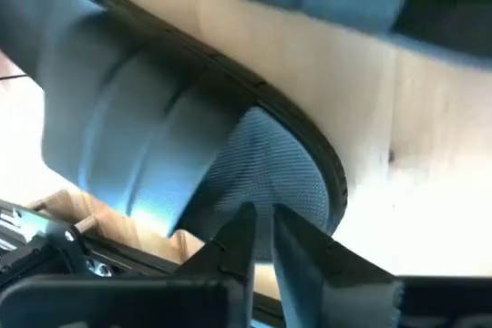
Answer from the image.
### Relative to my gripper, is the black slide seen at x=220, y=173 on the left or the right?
Left, I think.

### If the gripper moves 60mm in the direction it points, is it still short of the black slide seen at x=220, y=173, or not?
no

